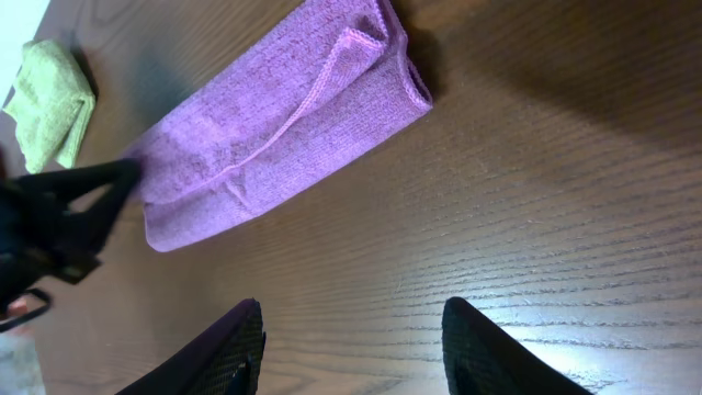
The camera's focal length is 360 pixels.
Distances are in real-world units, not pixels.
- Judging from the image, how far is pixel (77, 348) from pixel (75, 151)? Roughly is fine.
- They're about 0.35 metres apart.
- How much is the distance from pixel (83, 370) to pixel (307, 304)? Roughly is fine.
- Around 0.56 metres, point to point.
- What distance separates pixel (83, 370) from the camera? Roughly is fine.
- Somewhere near 0.59 metres.
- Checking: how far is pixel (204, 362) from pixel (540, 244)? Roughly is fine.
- Estimated: 0.16 metres.
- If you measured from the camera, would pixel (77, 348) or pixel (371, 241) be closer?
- Pixel (371, 241), by the look of it.
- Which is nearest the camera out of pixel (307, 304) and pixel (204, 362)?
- Pretty sure it's pixel (204, 362).
